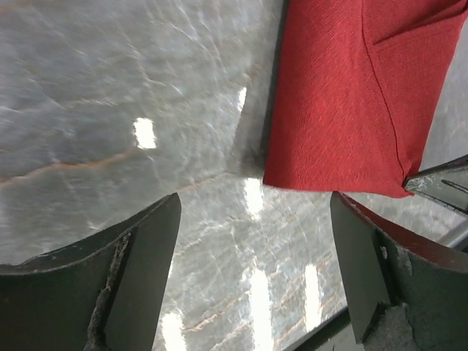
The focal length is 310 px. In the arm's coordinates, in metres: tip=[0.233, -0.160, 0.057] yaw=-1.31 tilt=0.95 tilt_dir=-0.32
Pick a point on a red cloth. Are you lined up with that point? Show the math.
Red cloth: pixel (372, 36)
Spot straight below the gripper: (204, 184)
Gap right in the picture ~ 0.162 m
Gap up in the picture ~ 0.110 m
Picture right, in the arm's axes = (cos(yaw), sin(yaw)) = (cos(-1.31), sin(-1.31)) = (0.258, -0.966)
Picture up, in the arm's axes = (-sin(yaw), cos(yaw)) = (0.966, 0.258)
Move = gap right * picture right + gap up * picture up = 0.162 * (0.258, -0.966) + 0.110 * (0.966, 0.258) = (0.148, -0.128) m
New position = tip + move = (0.233, -0.160) + (0.148, -0.128) = (0.381, -0.288) m
Length of the move = sqrt(0.148**2 + (-0.128)**2) = 0.196 m
Lined up (within 0.02 m)? 0.196 >= 0.02, so no
